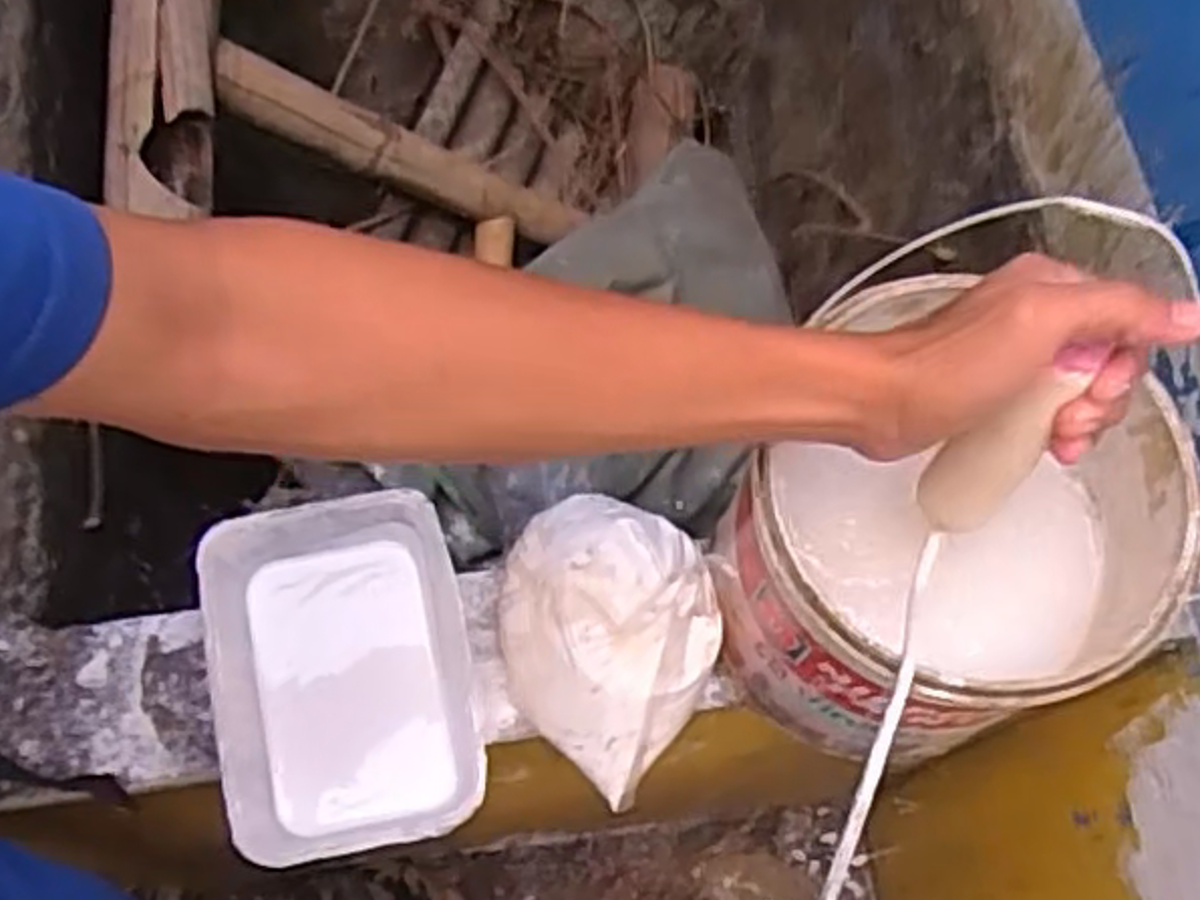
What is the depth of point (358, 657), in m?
0.600
